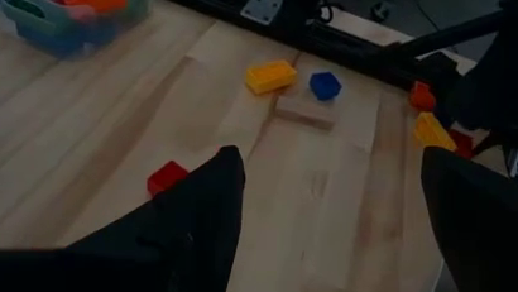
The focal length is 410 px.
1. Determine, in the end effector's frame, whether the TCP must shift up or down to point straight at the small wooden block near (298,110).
down
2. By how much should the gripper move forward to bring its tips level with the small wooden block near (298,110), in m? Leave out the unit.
0.39
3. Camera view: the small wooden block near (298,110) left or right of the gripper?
left
